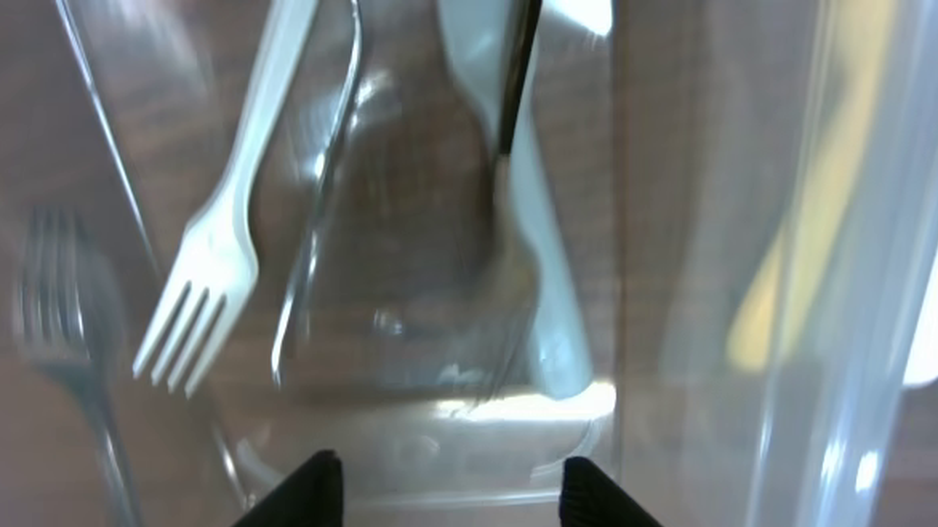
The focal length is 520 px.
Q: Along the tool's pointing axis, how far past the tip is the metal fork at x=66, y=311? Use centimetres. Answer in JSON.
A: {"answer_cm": 10.0}
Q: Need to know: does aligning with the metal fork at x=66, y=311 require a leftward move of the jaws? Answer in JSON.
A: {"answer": true}
